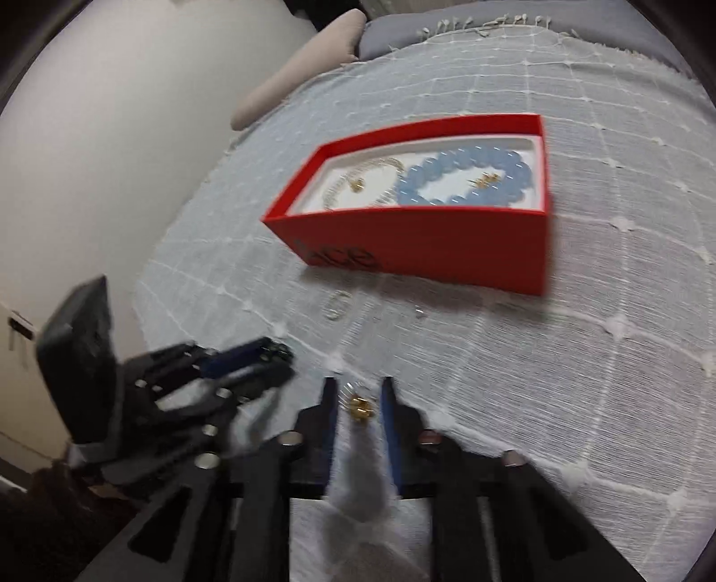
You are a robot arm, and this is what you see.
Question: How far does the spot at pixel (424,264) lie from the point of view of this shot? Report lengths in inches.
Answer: about 5.8 inches

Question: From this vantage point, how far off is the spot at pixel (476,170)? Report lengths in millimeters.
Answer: about 129 millimeters

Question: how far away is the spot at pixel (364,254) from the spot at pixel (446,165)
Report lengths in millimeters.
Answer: about 75 millimeters

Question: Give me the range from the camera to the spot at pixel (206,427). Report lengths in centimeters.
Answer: about 12.6 centimeters

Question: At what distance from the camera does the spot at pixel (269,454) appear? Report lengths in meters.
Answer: about 0.073 meters

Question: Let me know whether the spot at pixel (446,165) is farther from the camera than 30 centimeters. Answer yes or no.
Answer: no

